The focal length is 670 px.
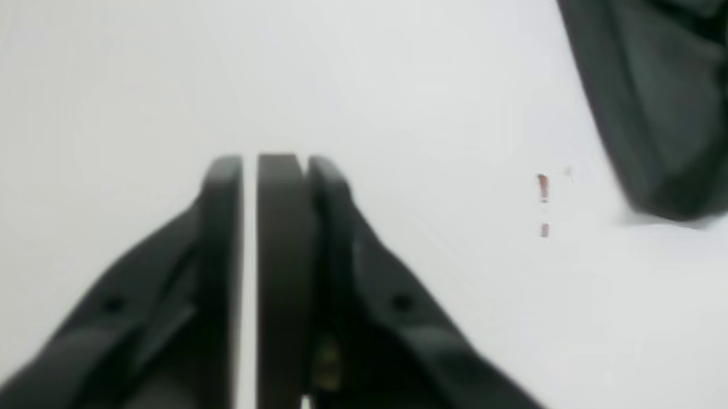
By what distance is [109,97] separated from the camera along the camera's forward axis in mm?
226

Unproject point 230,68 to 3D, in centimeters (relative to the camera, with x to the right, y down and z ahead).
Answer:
(-4.9, -4.8, 23.6)

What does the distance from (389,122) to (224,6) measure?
0.07 meters

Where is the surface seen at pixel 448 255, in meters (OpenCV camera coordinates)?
(0.029, 0.019, 0.245)

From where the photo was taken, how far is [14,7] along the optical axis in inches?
8.77

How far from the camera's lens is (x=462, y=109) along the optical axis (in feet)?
0.83

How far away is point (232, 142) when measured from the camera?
0.23 metres

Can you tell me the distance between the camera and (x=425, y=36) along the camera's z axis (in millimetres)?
253

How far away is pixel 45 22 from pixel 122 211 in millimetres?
73

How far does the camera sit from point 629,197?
10.35 inches

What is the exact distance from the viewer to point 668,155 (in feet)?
0.86

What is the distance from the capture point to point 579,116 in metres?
0.26

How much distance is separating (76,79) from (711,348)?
0.25 m

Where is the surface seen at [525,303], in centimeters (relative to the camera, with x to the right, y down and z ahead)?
(5.7, 3.6, 24.9)

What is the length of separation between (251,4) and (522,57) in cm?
10.2

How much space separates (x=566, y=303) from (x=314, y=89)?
0.12 metres

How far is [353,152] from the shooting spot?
242 mm
